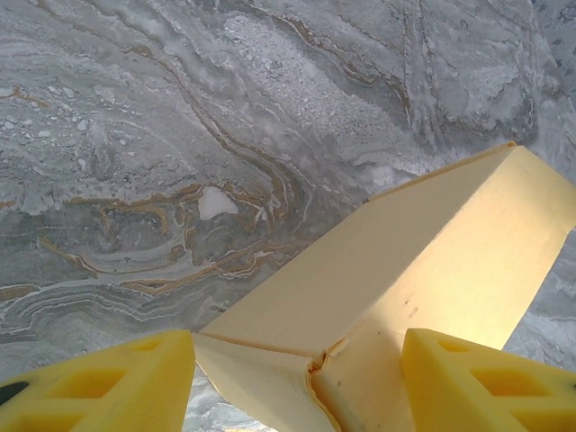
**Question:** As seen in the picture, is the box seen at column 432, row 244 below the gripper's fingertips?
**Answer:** no

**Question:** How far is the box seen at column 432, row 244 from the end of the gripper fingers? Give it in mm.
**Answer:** 57 millimetres

